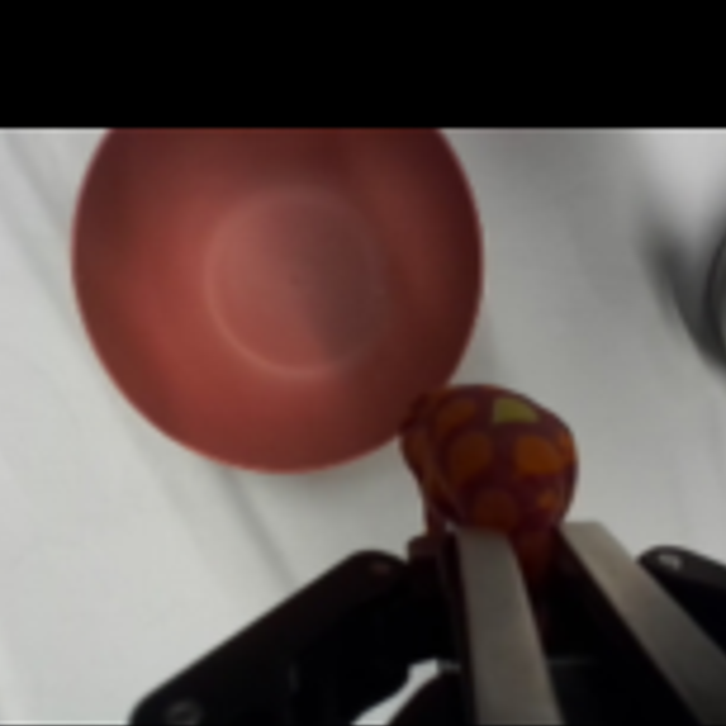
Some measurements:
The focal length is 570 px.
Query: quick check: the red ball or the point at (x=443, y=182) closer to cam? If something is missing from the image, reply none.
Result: the red ball
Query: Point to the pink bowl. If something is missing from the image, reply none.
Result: (x=277, y=287)
